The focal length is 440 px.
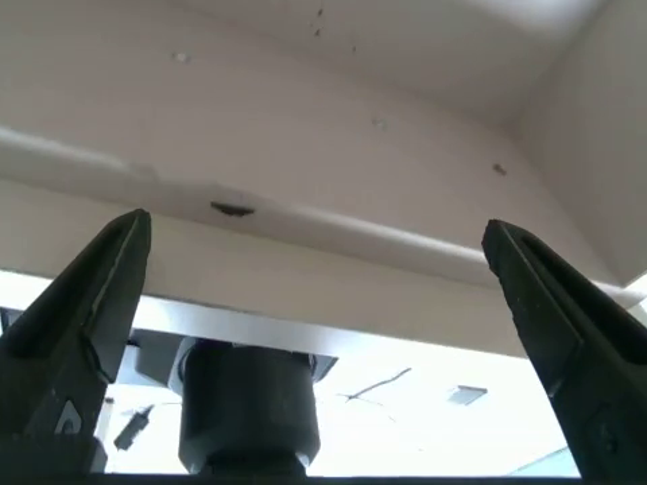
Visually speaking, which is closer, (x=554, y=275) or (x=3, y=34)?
(x=554, y=275)

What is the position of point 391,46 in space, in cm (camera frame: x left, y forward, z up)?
(-3.7, 24.6, 10.9)

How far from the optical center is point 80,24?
0.167 meters

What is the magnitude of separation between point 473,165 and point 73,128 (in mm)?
178

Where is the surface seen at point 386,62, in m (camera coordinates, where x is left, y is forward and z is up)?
(-0.035, 0.251, 0.101)

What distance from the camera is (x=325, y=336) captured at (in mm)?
139

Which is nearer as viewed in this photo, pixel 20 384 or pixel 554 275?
pixel 20 384

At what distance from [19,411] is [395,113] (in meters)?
0.207

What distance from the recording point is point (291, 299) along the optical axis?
138 mm

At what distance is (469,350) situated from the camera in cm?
15.5

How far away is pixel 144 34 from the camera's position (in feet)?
0.597

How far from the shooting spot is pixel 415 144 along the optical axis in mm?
213

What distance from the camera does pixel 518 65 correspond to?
26.0 centimetres

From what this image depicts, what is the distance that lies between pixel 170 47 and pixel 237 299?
12.1 cm

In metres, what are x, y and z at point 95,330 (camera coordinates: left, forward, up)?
(0.044, 0.082, -0.017)

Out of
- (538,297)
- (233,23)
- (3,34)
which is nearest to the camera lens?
(538,297)

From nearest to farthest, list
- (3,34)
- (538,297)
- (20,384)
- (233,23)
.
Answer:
(20,384), (538,297), (3,34), (233,23)

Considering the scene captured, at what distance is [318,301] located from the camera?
14.2cm

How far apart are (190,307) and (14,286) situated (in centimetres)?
4.6

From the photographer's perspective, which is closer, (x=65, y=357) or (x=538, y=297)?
(x=65, y=357)

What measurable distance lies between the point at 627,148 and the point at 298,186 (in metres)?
0.156

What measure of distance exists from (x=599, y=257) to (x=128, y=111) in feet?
0.673

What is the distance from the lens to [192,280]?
127 millimetres
